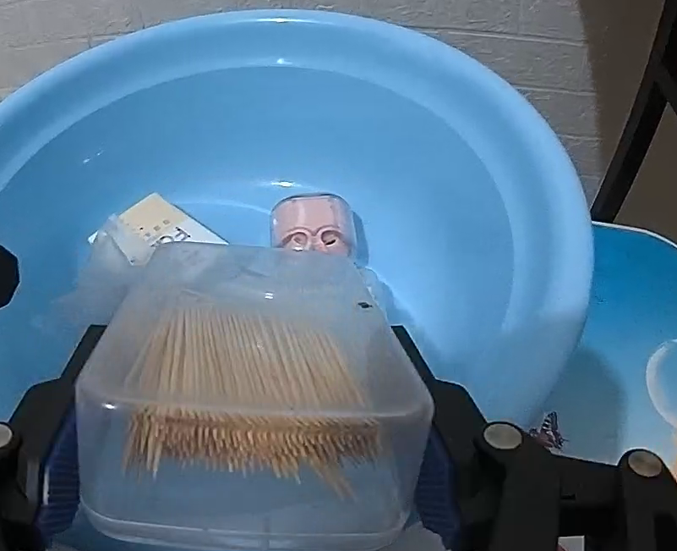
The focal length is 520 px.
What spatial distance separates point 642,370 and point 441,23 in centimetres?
49.5

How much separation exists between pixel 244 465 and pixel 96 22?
70.3 centimetres

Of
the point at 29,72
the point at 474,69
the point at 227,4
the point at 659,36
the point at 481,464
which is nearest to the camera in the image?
the point at 481,464

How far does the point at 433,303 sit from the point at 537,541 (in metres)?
0.17

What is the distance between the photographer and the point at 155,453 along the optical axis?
0.09 metres

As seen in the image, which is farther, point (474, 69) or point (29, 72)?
point (29, 72)

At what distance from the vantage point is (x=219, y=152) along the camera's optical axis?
26.9 centimetres

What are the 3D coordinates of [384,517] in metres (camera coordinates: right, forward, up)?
(0.010, 0.092, -0.047)

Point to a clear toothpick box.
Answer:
(253,431)

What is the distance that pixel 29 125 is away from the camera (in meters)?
0.21

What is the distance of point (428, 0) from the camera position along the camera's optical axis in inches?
21.60

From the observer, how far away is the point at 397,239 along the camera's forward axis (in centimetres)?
25.3

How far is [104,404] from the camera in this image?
0.09 m

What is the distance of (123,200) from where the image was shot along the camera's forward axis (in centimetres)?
25.4

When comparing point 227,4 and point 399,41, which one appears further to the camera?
point 227,4

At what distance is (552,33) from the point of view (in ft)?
1.84

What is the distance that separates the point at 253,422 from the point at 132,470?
0.082 feet

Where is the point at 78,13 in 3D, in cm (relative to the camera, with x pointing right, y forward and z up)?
(-35.2, 58.0, 35.8)
